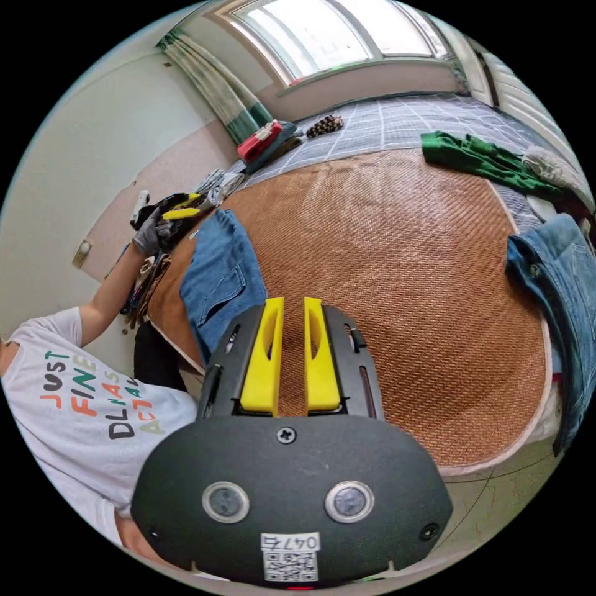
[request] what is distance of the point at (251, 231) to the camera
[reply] roughly 46.4 cm
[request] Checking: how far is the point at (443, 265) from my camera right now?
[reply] roughly 19.8 cm
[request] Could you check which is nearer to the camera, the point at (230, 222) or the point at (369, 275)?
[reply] the point at (369, 275)
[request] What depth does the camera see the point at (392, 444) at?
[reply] roughly 4.0 cm
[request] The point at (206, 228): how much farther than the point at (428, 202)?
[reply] roughly 34.4 cm
